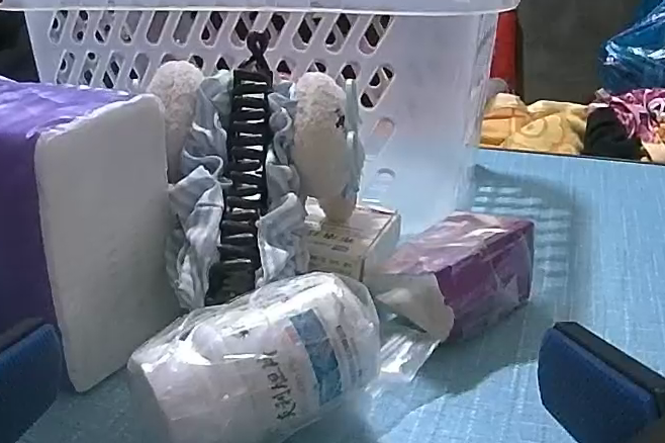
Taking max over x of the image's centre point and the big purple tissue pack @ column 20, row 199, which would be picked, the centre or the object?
The centre.

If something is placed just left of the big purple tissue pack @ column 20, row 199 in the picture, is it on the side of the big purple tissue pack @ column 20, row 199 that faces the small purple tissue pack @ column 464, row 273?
No.

